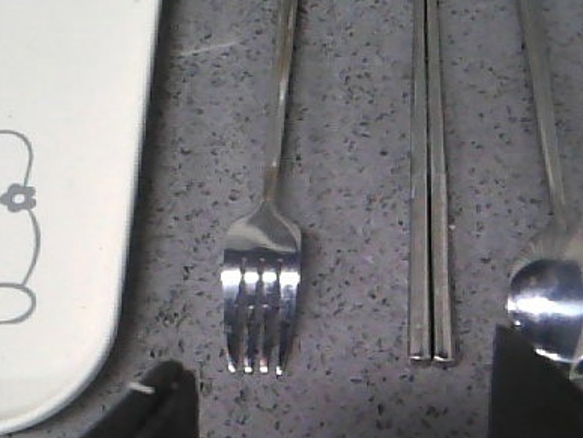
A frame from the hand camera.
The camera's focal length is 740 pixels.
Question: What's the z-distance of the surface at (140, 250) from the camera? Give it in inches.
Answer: 9.7 inches

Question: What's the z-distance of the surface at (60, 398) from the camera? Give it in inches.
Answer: 8.3 inches

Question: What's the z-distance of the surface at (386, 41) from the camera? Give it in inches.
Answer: 11.2 inches

